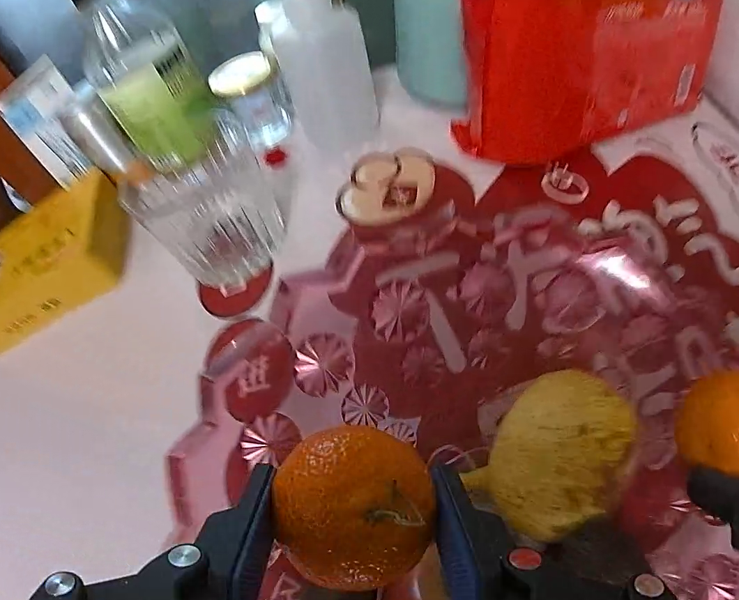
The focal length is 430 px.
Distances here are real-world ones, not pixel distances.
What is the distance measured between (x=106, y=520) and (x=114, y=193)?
10.34 inches

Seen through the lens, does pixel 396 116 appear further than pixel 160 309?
Yes

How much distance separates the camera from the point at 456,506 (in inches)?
3.49

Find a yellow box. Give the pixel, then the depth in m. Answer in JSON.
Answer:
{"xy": [44, 259], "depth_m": 0.260}

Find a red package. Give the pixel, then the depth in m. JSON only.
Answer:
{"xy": [581, 64], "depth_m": 0.217}

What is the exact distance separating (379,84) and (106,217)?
0.857 feet

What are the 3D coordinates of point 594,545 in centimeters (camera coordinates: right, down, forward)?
(8.0, 8.1, 11.5)

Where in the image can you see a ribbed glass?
(212, 224)

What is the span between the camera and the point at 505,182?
285mm

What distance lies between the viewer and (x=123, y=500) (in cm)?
21.2

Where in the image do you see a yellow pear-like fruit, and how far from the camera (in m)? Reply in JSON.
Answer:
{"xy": [567, 454], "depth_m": 0.135}

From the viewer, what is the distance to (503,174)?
29.0 centimetres

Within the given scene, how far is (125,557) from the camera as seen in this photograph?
7.63 inches

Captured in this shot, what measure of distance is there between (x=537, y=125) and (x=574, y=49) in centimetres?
6.2

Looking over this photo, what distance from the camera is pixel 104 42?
0.21m

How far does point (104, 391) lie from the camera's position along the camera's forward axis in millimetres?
251

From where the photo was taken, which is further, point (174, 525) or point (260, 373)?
point (260, 373)

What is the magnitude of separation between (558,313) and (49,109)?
1.391ft

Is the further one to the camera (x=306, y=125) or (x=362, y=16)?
(x=362, y=16)

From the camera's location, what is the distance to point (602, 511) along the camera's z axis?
0.13 metres

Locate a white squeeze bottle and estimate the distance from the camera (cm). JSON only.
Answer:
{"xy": [330, 57], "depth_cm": 26.0}

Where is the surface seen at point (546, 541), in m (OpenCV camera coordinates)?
(0.071, 0.090, 0.137)

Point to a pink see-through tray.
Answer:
[212,454]
